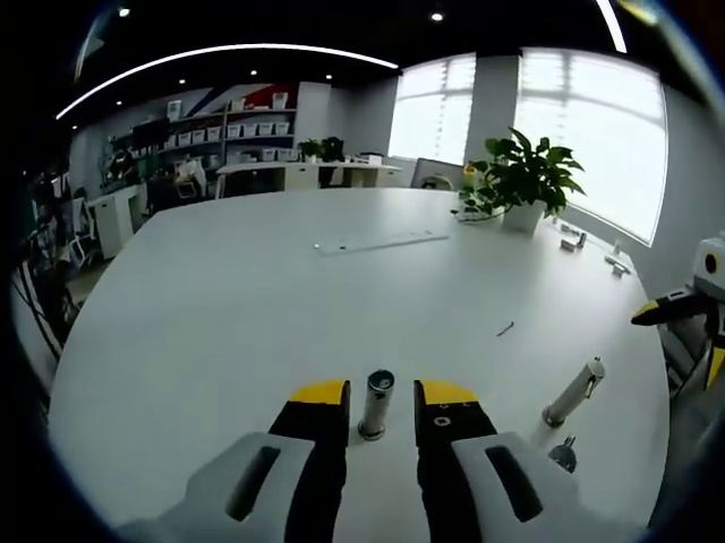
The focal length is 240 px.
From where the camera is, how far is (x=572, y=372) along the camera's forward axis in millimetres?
186

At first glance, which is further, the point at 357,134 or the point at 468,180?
the point at 357,134

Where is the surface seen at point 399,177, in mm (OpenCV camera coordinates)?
(305, -1420, 3193)

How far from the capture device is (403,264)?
0.373 m

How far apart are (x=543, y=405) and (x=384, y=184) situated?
10.778 ft

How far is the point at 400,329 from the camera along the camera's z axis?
0.239m

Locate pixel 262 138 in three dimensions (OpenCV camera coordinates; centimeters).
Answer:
(-235.0, -281.5, 386.6)

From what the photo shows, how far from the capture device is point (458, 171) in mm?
1897

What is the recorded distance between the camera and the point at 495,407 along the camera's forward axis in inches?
6.26

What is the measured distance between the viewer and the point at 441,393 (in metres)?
0.094

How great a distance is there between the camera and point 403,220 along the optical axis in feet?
1.994

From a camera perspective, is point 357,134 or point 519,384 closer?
point 519,384

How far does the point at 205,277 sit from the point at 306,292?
0.509 feet

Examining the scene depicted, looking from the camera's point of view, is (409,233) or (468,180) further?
(468,180)

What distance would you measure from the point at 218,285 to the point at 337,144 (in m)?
3.709

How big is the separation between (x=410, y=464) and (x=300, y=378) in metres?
0.106

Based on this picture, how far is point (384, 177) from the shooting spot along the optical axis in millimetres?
3088

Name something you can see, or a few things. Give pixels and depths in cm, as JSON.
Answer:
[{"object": "potted plant", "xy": [521, 182], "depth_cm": 63.9}]
